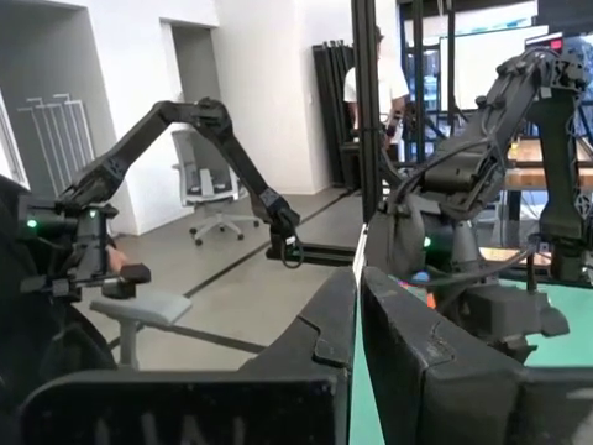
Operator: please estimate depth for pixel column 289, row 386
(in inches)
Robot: 1.4
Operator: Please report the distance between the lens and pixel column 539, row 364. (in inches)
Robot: 19.9
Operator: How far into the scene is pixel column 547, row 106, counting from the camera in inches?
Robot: 20.5
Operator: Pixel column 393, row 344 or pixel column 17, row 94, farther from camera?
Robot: pixel column 17, row 94
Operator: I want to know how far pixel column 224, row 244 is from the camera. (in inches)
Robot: 147.9
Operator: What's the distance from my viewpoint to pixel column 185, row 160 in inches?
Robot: 143.5
